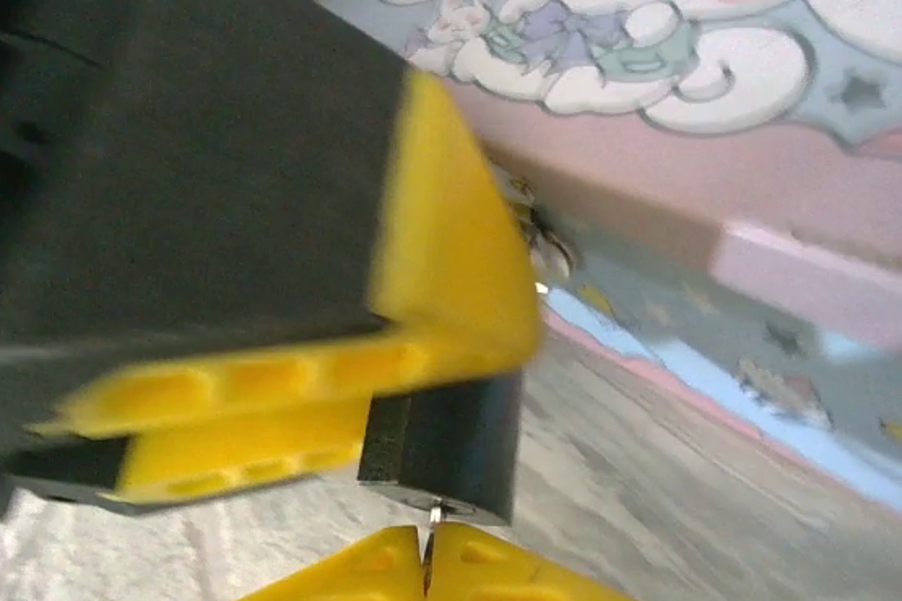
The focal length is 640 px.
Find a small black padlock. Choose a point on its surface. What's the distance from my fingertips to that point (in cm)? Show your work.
Where the fingertips would meet: pixel (427, 560), depth ≈ 9.3 cm
Small black padlock: pixel (442, 444), depth ≈ 8.8 cm
Ahead = object depth − fingertip depth = 8.8 − 9.3 = -0.5 cm
Right of the fingertips ≈ 0.2 cm
Down from the fingertips ≈ -1.8 cm
Distance = √(ahead² + right² + down²) = √((-0.5)² + 0.2² + (-1.8)²) = 1.9 cm
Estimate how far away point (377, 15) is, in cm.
13.5
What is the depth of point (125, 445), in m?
0.092
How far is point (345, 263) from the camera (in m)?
0.065
